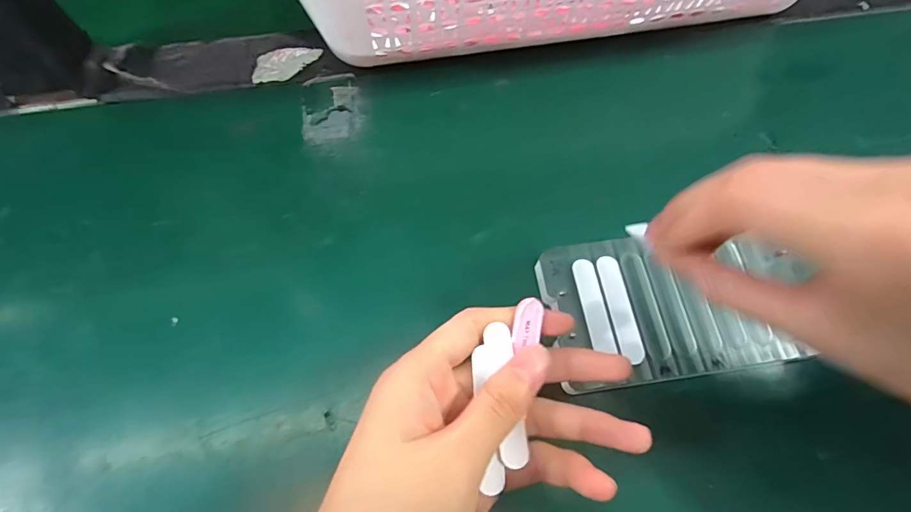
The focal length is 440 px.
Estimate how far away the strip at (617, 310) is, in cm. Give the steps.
Edge pixels: (604, 255), (636, 365)
True size ≈ 5.3 cm
Size in pixels = sqrt((636 - 604)^2 + (365 - 255)^2) = 115 px
Distance from the camera = focal length * true size / size in pixels = 440 * 5.3 / 115 = 20.3 cm
